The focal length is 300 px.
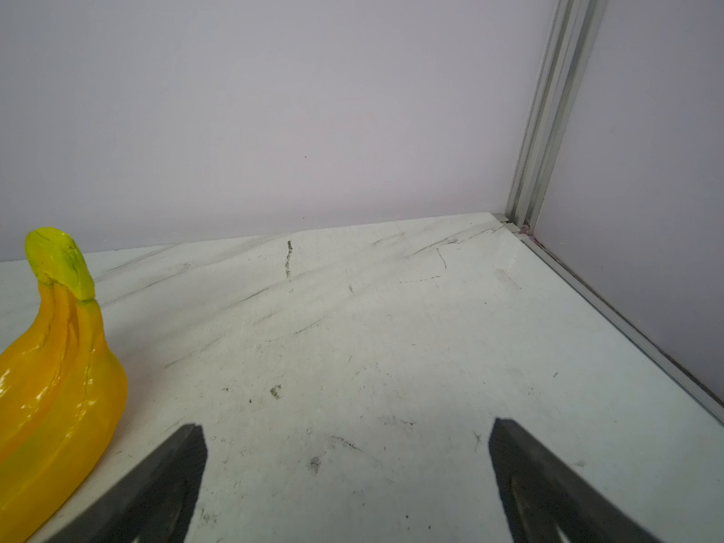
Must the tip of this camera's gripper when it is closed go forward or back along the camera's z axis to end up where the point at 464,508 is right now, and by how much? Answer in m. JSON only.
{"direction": "forward", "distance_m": 0.075}

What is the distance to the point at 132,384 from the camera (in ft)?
0.735

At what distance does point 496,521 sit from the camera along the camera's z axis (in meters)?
0.166

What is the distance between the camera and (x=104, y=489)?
0.176 metres

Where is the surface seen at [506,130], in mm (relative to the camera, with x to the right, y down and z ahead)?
(190, -176, 411)

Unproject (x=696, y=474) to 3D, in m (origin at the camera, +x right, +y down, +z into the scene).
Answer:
(0.187, 0.107, 0.186)

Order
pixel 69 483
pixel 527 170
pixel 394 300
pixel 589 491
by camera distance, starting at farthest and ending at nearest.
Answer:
1. pixel 527 170
2. pixel 394 300
3. pixel 69 483
4. pixel 589 491

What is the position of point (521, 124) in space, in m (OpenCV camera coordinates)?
(0.209, -0.182, 0.410)

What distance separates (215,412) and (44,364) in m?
0.107

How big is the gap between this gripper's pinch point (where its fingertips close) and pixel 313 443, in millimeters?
114

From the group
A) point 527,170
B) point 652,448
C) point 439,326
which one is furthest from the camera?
point 527,170

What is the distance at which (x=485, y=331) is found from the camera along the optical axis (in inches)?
10.59

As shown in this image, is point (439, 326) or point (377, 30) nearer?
point (439, 326)

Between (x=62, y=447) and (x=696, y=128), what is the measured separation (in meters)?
0.498

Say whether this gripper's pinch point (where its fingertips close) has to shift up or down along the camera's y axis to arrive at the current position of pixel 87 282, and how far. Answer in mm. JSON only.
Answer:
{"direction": "up", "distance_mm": 42}

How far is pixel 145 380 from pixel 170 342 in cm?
3.6

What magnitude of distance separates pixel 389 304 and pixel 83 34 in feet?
1.285

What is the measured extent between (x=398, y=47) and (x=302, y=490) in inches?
15.55

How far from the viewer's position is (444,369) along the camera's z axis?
0.781 ft

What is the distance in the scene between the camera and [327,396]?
21.9cm

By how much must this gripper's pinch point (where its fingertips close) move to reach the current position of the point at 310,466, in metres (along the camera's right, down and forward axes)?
(-0.024, 0.061, 0.088)

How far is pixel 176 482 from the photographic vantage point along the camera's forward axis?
8.0cm

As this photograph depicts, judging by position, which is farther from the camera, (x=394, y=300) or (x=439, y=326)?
(x=394, y=300)

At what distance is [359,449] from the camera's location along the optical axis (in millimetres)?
192

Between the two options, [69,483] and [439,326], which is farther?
[439,326]

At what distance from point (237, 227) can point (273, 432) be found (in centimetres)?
28.9

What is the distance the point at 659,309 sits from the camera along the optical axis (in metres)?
0.309
